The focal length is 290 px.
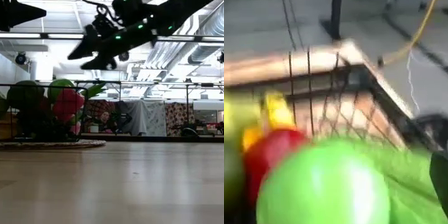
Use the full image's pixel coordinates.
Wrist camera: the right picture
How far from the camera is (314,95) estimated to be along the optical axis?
48.7cm

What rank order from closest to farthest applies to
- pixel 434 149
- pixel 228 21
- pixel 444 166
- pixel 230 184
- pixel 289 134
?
pixel 444 166, pixel 230 184, pixel 289 134, pixel 434 149, pixel 228 21

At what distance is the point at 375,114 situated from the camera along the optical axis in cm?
46.8

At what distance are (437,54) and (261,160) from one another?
242.0 cm

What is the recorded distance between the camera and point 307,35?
2593 millimetres

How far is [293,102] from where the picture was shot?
467 mm

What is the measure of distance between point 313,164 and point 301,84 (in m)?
0.355

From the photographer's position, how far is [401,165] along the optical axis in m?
0.231

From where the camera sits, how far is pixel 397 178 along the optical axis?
0.721 ft

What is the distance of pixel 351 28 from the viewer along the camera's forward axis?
2.740 meters

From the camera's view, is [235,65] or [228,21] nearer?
[235,65]

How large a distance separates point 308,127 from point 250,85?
138mm

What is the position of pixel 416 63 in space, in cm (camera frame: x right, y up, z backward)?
(60.0, 36.9, -231.6)

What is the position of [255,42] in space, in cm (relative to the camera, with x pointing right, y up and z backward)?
(-69.5, 59.8, -246.9)

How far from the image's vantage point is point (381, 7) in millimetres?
3177

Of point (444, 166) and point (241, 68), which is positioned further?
point (241, 68)

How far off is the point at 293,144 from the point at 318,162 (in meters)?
0.070
